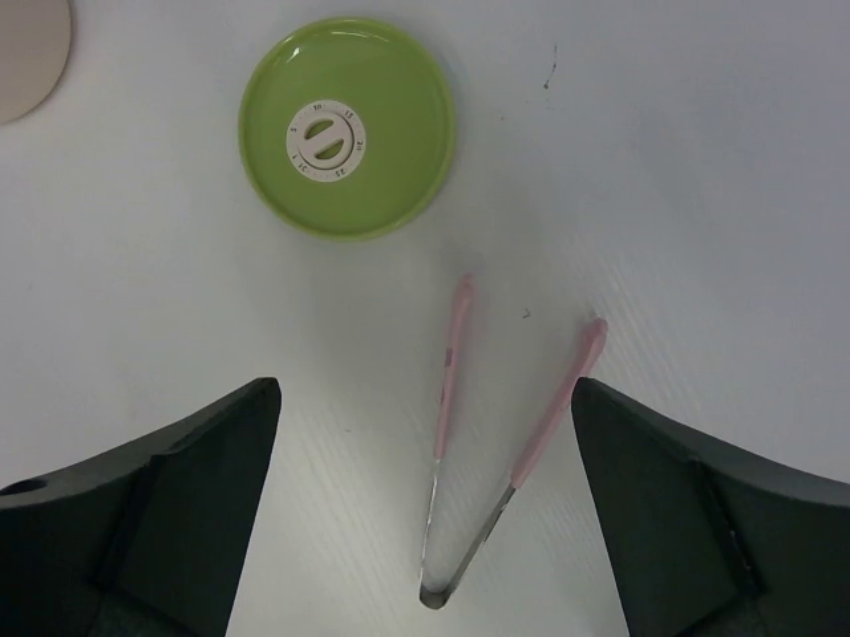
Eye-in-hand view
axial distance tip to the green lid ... 7 in
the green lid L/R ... left
